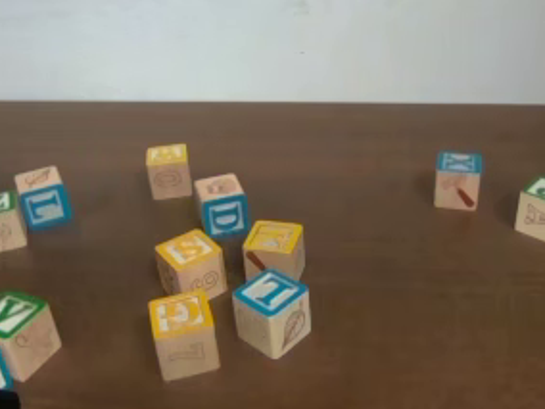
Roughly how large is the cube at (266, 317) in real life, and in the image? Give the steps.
Actual span ~ 4.4 cm
Endpoints: (244, 340), (301, 283)
Span in the image = sqrt((301 - 244)**2 + (340 - 283)**2) = 81 px
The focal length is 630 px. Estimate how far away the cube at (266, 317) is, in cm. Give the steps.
Depth = focal length * actual span / span in the image = 630 * 4.4 / 81 = 34.2 cm
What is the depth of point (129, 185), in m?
0.501
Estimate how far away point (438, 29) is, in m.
0.584
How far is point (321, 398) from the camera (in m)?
0.309
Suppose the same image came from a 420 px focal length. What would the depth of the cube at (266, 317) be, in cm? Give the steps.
Depth = focal length * actual span / span in the image = 420 * 4.4 / 81 = 22.8 cm
